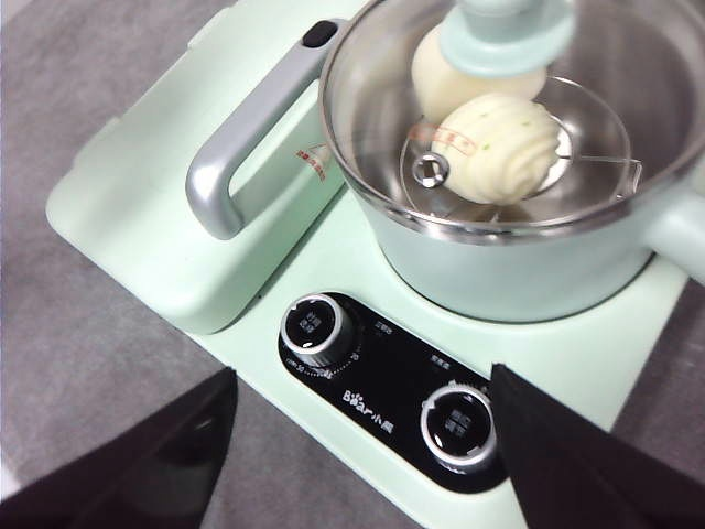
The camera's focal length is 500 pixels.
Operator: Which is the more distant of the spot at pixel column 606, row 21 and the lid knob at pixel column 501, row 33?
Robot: the spot at pixel column 606, row 21
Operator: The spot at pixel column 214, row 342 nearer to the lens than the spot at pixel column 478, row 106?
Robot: no
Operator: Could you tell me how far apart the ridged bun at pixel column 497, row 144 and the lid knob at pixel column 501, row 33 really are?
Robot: about 5.1 centimetres
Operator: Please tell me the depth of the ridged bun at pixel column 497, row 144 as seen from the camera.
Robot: about 21.6 centimetres
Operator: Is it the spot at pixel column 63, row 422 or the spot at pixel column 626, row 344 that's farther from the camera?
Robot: the spot at pixel column 63, row 422
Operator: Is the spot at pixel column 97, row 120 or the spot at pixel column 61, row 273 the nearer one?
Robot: the spot at pixel column 61, row 273
